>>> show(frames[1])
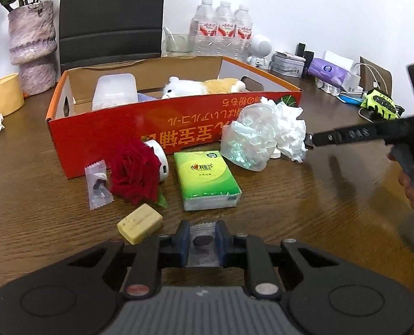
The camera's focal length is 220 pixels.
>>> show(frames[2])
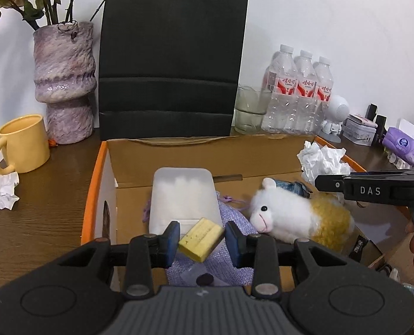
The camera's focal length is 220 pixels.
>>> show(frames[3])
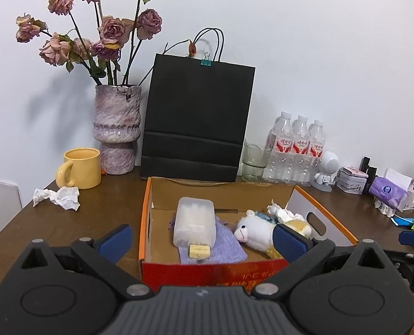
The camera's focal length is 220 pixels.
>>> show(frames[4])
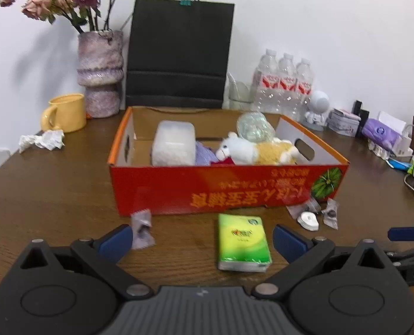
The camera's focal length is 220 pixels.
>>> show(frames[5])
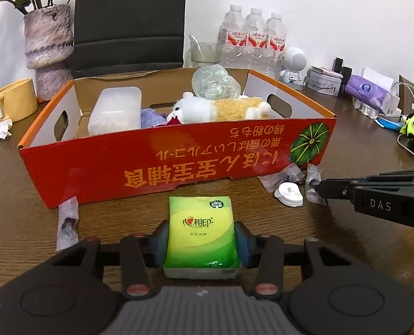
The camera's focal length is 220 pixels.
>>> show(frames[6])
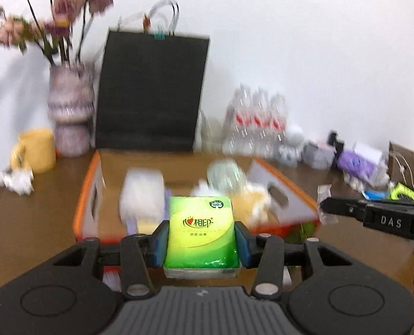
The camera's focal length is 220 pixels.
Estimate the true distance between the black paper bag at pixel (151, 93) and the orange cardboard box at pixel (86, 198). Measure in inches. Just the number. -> 13.0
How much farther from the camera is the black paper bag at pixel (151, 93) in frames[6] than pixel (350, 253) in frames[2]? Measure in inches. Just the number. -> 10.9
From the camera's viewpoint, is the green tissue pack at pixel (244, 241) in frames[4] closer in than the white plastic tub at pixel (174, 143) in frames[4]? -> Yes.
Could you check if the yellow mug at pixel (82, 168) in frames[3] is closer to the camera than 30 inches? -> Yes.
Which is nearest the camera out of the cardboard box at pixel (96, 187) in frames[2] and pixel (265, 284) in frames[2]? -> pixel (265, 284) in frames[2]
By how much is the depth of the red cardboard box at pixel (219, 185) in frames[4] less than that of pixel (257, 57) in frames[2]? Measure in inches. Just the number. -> 9.1
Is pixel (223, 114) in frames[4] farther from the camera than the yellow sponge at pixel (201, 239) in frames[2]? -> Yes.
